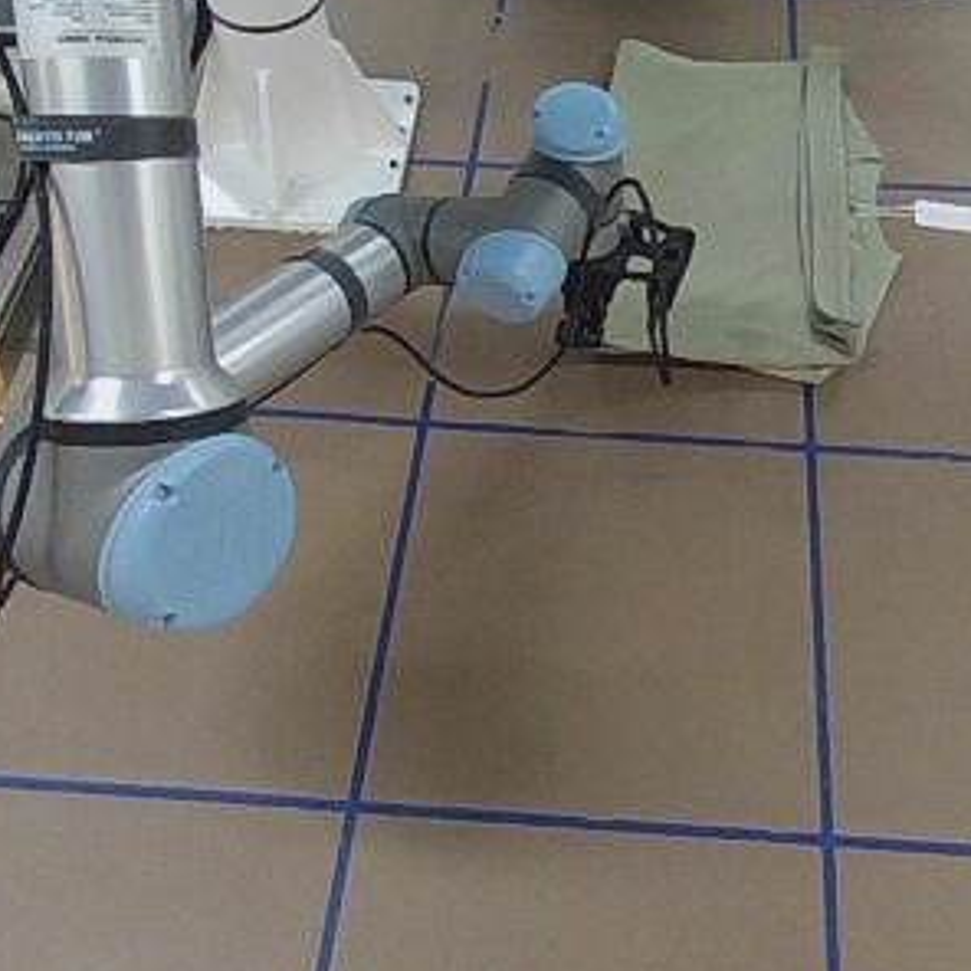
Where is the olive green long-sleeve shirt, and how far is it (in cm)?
(769, 165), 146.8 cm
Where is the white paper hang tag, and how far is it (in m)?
(939, 214), 1.430 m
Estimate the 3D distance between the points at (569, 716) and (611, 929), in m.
0.183
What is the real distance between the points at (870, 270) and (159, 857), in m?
0.938
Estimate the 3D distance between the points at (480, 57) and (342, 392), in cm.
57.4
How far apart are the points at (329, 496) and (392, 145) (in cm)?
49.5
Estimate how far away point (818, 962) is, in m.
0.950
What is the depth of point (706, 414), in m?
1.258
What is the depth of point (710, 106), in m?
1.517
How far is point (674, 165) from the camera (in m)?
1.456
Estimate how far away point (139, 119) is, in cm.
62.4
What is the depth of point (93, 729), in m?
1.058
